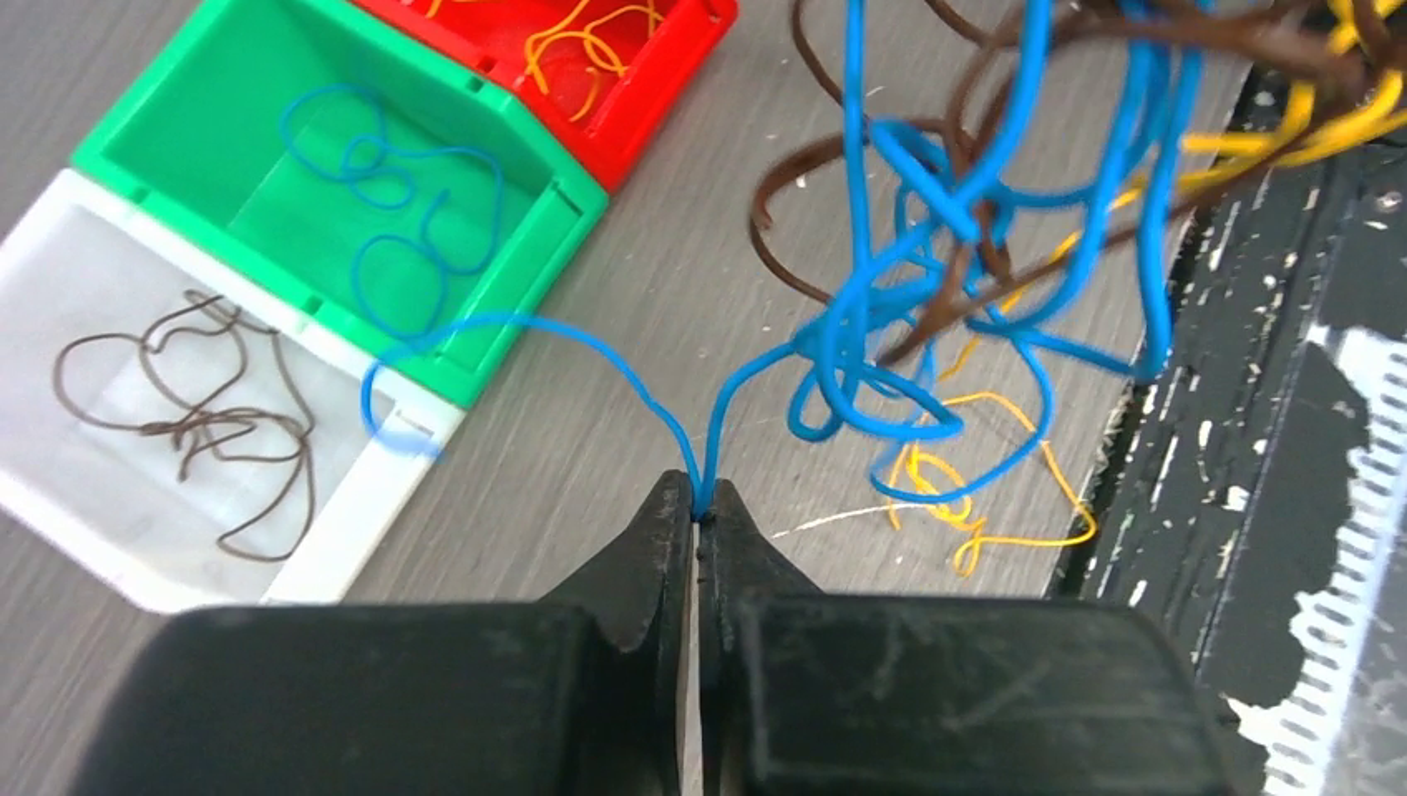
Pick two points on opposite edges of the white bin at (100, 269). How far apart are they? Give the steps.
True size ≈ 12.1 cm
Edges: (80, 565), (258, 287)
Size in the image = √((258 - 80)² + (565 - 287)²) = 330 px
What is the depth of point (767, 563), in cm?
9.6
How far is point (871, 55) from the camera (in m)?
0.383
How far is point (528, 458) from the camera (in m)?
0.347
